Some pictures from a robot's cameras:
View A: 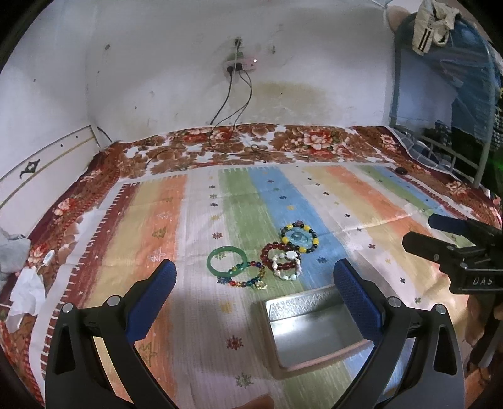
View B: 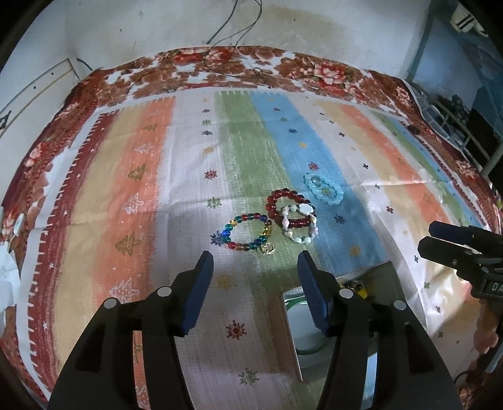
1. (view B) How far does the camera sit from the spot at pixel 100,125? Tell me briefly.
Estimated at 37.4 centimeters.
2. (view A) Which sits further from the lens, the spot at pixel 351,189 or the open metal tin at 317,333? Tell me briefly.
My answer is the spot at pixel 351,189.
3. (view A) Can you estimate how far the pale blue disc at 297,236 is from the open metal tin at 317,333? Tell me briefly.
About 21.1 centimeters.
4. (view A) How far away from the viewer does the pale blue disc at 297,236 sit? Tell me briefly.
Maybe 39.6 centimeters.
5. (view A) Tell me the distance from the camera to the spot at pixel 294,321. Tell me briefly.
Estimated at 24.0 centimeters.
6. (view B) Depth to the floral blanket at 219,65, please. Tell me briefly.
The camera is 62.0 centimeters from the floral blanket at 219,65.
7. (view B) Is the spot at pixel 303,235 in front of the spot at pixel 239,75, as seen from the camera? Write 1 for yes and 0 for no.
1
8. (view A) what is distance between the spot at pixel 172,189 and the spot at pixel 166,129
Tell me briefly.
My estimate is 62.9 centimeters.
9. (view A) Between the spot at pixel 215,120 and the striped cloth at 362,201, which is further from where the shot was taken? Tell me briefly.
The spot at pixel 215,120 sits farther back.
